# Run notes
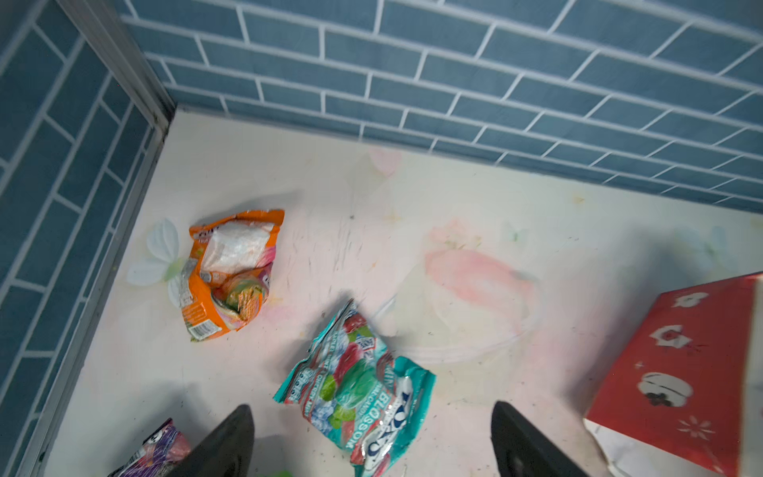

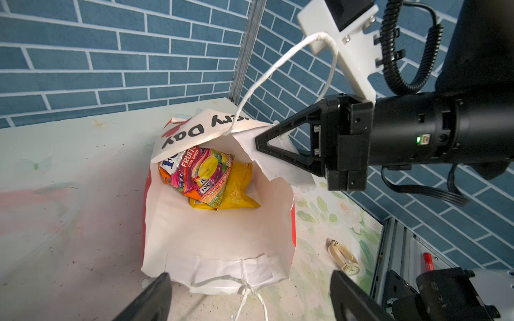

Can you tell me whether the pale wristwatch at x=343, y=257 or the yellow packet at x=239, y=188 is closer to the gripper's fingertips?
the yellow packet

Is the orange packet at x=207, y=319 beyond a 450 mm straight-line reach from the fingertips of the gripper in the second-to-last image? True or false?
false

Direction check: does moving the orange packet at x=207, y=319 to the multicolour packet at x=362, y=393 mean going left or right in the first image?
right

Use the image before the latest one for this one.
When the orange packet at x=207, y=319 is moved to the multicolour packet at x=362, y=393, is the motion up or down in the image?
down

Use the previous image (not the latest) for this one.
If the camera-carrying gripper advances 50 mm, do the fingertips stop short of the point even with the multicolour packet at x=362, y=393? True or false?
true

